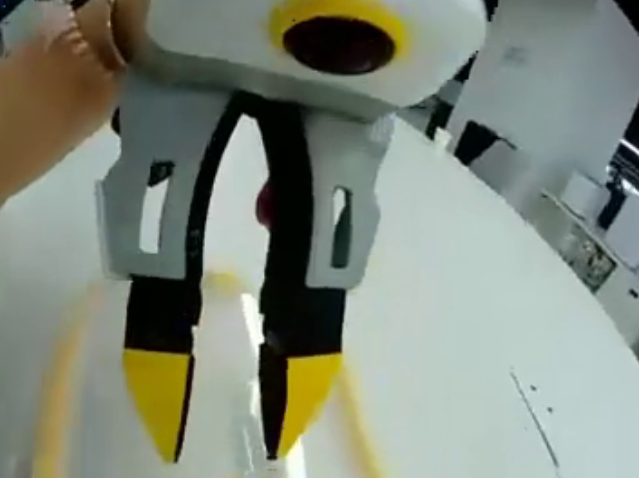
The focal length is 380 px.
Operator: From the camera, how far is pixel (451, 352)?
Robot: 15.1 in
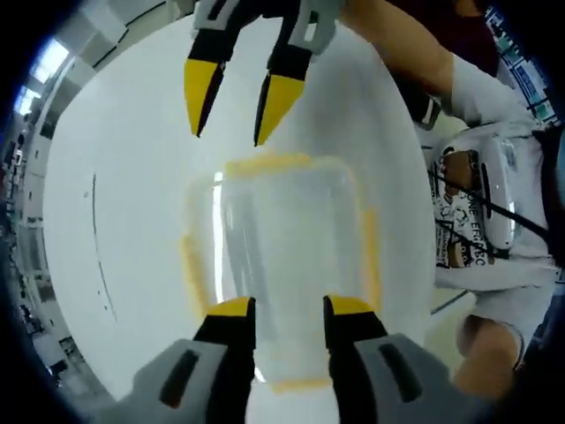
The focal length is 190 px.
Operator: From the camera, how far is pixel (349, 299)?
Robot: 3.8 in
